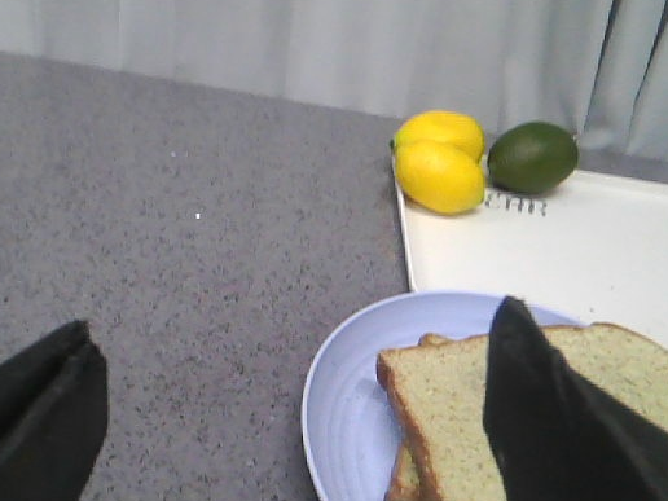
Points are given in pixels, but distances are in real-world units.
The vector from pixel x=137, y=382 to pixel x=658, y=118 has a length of 25 inches.
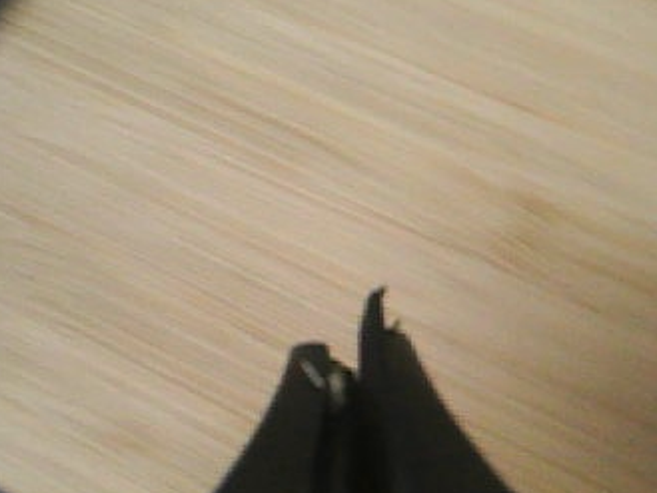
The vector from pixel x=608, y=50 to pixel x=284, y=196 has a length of 4 inches.
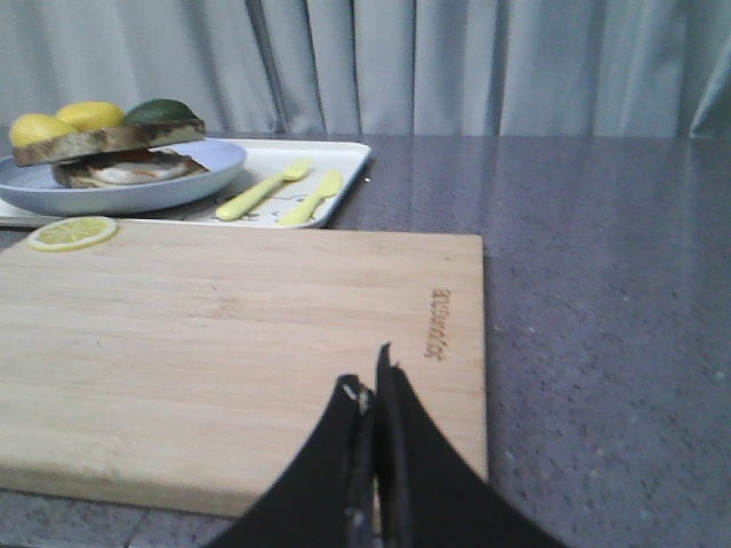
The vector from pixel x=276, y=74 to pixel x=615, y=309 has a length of 22 inches.
